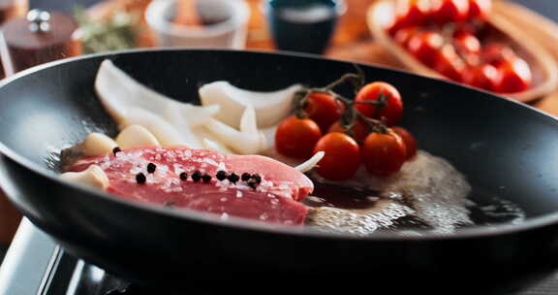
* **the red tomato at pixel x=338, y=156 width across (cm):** 3
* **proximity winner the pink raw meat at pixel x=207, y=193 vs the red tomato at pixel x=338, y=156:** pink raw meat
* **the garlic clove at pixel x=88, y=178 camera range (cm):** 57
